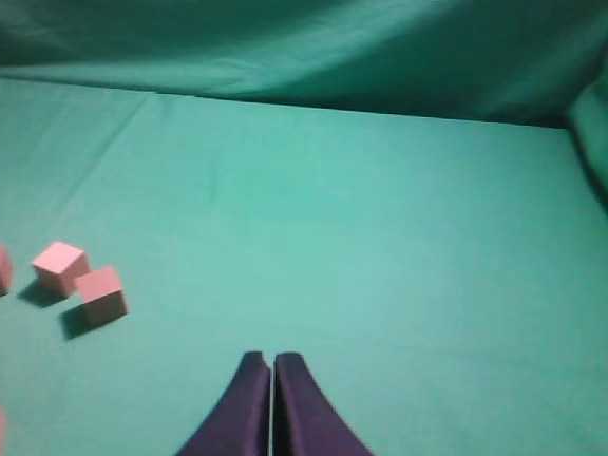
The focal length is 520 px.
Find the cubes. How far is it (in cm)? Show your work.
Position in the image: (101, 293)
Opposite edges: (93, 271), (108, 322)
Apparent size = √((108 - 93)² + (322 - 271)²) = 53 px
True size ≈ 4.3 cm
Depth = focal length · true size / apparent size = 520 · 4.3 / 53 = 42.2 cm
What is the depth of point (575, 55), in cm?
58.5
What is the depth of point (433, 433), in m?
0.338
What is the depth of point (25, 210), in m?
0.521
